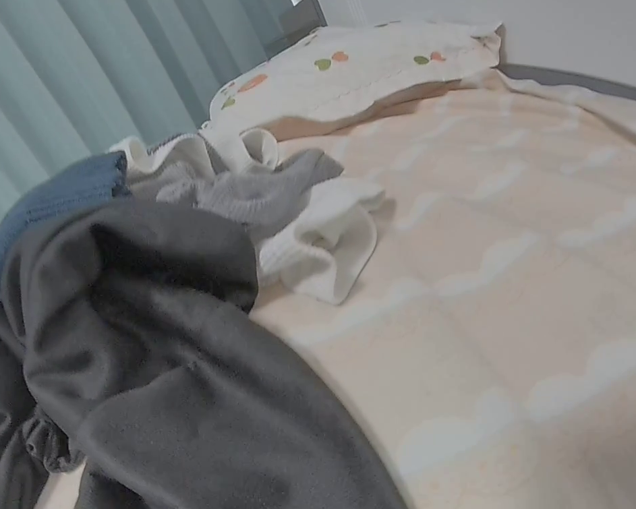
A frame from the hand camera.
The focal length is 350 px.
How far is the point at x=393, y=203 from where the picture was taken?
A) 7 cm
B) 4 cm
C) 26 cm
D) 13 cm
C) 26 cm
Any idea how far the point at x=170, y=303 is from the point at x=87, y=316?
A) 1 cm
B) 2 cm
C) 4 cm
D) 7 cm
C) 4 cm
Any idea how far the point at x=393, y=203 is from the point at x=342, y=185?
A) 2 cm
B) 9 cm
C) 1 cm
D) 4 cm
D) 4 cm
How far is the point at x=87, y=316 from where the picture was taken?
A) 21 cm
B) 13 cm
B) 13 cm
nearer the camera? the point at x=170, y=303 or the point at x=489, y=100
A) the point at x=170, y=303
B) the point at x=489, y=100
A) the point at x=170, y=303
